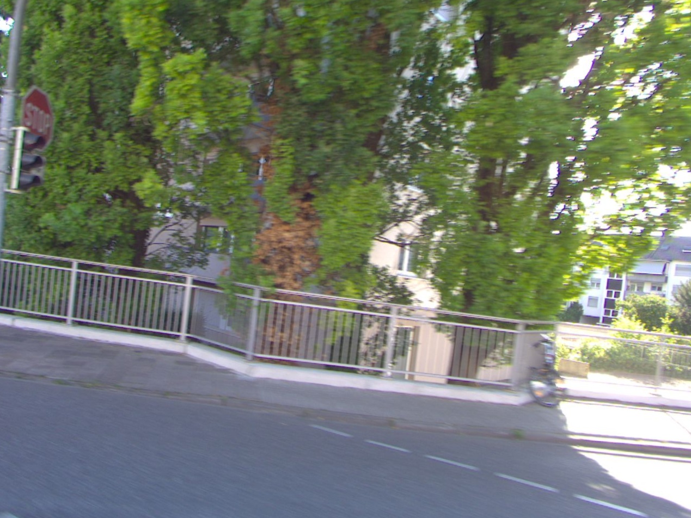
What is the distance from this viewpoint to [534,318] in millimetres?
9943

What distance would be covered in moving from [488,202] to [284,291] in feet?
13.2

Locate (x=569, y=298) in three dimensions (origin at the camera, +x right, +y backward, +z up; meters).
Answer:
(4.35, -10.85, -0.76)

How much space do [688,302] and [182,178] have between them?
57493mm

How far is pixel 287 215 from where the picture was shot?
8.48 m

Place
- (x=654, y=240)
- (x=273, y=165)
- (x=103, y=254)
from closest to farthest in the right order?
(x=273, y=165)
(x=103, y=254)
(x=654, y=240)

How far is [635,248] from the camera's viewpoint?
10.5 metres

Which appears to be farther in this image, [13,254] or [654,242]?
[654,242]

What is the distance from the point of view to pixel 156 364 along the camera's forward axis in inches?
316

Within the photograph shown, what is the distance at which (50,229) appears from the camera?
9.48 m

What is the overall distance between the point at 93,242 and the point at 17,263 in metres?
2.72

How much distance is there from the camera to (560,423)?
8.06m

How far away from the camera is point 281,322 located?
9246 millimetres

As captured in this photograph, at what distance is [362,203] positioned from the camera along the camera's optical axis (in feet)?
29.1

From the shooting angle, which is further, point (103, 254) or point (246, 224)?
point (103, 254)

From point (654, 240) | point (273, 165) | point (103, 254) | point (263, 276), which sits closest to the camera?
point (273, 165)

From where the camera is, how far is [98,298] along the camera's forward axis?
32.4 feet

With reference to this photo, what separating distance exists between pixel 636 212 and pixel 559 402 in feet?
15.9

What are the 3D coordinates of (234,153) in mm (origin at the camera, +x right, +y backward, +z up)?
(-1849, -8881, 1682)

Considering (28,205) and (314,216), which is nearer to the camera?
(314,216)

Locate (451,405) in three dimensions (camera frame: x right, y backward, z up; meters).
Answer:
(1.58, -8.13, -2.13)

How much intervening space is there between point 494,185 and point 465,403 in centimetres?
352

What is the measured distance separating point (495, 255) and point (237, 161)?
4578mm
